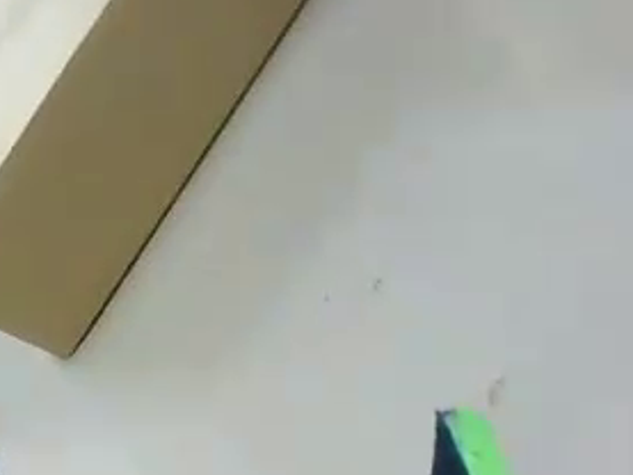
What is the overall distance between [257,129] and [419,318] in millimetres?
170

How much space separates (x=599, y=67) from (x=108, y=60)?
0.792ft

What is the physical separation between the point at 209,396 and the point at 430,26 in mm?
204

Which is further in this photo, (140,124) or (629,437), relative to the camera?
(140,124)

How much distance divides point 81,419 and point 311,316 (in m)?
0.159

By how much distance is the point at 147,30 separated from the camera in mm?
414

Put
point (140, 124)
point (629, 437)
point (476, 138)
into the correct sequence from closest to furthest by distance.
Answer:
point (629, 437) < point (476, 138) < point (140, 124)

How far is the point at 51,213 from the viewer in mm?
420

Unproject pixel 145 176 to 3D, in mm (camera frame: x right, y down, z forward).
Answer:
(-94, -33, 445)

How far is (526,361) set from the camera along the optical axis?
28.1 centimetres

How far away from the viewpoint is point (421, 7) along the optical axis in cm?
40.0

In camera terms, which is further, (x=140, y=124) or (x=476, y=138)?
(x=140, y=124)

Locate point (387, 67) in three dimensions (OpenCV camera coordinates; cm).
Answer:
(3.6, -8.2, 39.6)

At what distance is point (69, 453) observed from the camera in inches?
16.66

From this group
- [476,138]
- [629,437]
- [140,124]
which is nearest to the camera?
[629,437]

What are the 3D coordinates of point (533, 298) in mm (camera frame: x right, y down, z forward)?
(78, 22, 289)

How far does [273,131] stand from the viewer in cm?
43.3

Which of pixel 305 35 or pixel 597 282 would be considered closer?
pixel 597 282

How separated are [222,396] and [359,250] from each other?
91mm

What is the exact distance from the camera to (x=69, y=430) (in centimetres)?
43.4

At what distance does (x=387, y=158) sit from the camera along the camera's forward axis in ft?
1.212

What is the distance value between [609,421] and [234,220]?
0.229 metres

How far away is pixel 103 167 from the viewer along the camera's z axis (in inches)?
16.86
